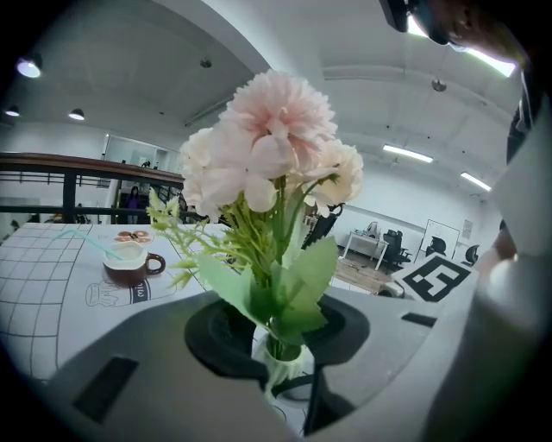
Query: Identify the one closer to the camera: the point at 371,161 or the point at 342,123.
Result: The point at 342,123.
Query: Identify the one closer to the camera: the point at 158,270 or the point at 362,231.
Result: The point at 158,270.
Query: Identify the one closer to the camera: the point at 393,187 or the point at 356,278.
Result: The point at 356,278.
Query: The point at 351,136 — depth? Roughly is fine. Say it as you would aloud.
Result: Three hundred five centimetres.
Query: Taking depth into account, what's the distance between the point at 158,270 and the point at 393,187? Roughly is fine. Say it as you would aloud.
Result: Four hundred eighty-eight centimetres.
